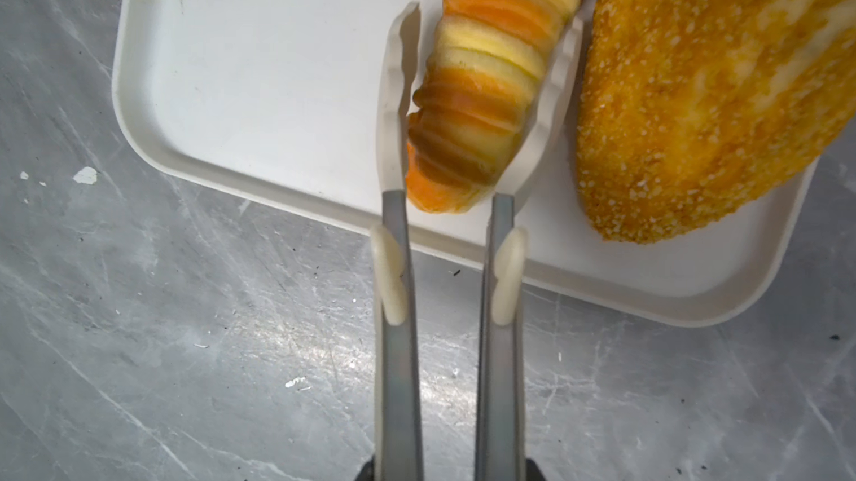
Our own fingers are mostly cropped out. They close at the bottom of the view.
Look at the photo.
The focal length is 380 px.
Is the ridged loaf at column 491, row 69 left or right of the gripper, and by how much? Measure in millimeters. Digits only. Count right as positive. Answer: 18
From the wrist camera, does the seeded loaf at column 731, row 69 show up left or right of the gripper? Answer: right
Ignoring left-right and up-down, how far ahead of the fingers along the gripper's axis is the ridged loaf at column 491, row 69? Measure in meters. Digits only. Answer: 0.096
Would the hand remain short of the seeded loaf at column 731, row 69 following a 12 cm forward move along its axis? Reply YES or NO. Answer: NO
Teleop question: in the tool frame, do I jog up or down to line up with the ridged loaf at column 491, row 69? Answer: up
